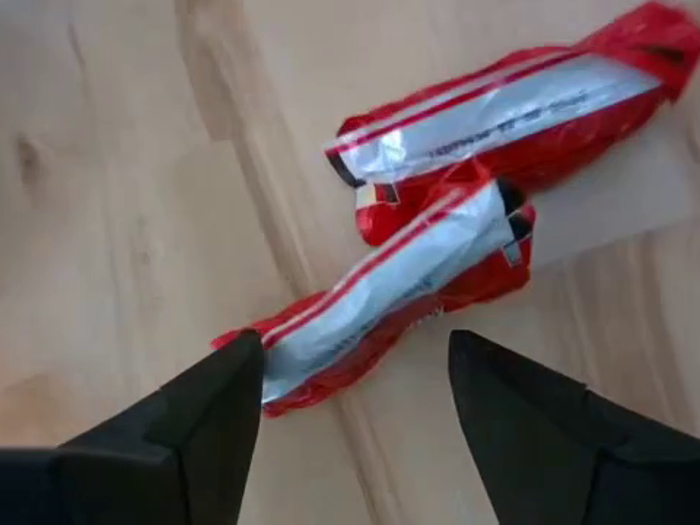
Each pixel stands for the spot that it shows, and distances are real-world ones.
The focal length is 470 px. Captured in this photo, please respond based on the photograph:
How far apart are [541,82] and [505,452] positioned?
0.250 feet

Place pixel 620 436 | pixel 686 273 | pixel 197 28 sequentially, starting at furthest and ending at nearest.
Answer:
pixel 197 28 > pixel 686 273 > pixel 620 436

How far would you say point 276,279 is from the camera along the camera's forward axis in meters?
0.131

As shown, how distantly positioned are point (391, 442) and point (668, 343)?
0.071 meters

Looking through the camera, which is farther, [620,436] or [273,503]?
[273,503]

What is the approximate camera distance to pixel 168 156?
5.42 inches

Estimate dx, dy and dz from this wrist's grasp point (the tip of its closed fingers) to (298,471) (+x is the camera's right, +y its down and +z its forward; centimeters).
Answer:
(-1.6, 3.7, 1.8)

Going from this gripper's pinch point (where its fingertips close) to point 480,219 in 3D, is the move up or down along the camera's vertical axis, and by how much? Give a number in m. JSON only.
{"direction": "up", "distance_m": 0.029}

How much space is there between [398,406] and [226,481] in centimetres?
5.9

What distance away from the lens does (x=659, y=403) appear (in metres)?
0.117

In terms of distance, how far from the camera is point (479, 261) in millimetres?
102

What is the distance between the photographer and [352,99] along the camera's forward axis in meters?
0.131

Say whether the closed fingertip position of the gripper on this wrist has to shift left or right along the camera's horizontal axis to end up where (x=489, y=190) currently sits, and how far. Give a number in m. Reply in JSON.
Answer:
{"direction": "right", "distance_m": 0.026}

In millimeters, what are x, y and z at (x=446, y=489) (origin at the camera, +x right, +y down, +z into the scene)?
(25, 58, 122)

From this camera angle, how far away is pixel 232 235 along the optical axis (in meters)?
0.134

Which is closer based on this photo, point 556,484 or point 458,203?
point 556,484

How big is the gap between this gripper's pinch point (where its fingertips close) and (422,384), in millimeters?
25

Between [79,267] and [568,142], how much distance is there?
138 mm

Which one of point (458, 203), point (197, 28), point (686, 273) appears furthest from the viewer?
point (197, 28)

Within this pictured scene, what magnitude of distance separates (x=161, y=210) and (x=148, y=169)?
0.013 m

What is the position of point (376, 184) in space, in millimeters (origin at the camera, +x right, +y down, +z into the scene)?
(6, -19, 118)

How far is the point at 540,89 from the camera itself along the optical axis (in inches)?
4.11

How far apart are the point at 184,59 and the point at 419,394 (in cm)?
11.8

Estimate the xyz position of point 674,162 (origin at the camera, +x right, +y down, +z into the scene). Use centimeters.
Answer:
(7.8, -2.4, 12.0)

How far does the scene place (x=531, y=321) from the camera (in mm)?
122

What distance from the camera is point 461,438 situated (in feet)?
0.403

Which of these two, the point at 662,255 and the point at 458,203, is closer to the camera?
the point at 458,203
